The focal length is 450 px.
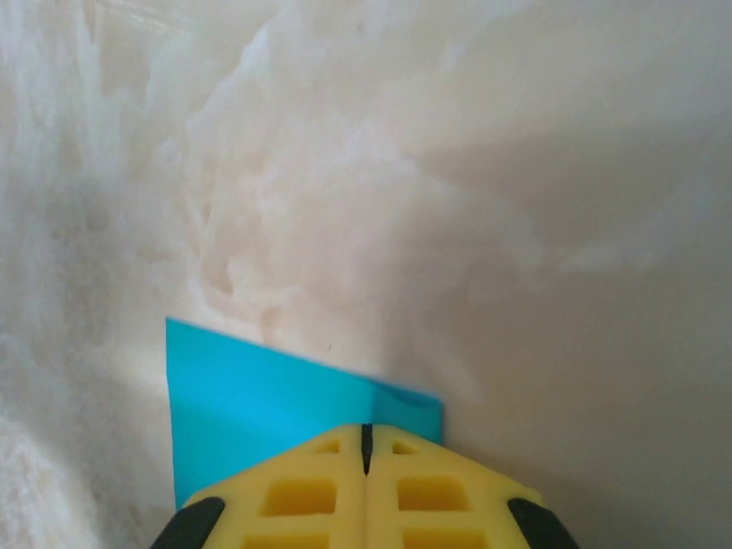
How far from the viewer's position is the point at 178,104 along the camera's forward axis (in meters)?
0.12

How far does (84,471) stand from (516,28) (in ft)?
0.78

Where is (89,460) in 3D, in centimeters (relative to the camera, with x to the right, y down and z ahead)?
(-12.1, 7.9, 19.5)

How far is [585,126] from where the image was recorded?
0.07 meters

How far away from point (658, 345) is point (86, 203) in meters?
0.18

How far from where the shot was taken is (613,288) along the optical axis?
0.07 metres

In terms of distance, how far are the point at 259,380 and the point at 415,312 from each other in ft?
0.17

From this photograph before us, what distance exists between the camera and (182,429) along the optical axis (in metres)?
0.14

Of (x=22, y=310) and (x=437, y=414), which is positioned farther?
(x=22, y=310)

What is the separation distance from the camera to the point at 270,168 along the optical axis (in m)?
0.10

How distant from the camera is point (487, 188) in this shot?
0.245 feet

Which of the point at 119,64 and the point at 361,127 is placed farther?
the point at 119,64

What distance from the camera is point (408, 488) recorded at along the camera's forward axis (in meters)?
0.07

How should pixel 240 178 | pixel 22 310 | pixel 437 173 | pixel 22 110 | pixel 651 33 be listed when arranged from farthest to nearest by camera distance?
pixel 22 310 > pixel 22 110 > pixel 240 178 > pixel 437 173 > pixel 651 33

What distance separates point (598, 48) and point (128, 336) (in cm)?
16.0

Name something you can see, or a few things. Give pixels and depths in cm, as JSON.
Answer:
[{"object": "sheet", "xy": [264, 402], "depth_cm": 11.6}]

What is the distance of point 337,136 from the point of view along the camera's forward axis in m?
0.09

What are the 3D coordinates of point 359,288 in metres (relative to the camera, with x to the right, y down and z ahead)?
(-0.001, 0.002, 0.093)
